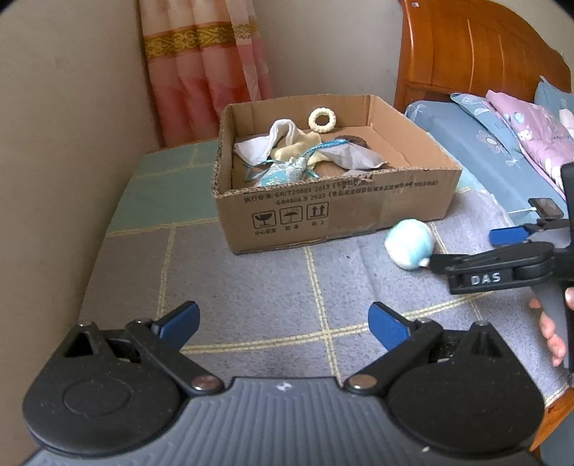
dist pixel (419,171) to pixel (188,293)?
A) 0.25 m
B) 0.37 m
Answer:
A
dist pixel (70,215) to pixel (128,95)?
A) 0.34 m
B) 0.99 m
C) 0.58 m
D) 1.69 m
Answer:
A
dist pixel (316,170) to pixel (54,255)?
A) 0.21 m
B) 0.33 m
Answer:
B
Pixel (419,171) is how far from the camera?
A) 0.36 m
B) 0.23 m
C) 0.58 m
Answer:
B
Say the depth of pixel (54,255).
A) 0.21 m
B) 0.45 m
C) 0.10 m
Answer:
A
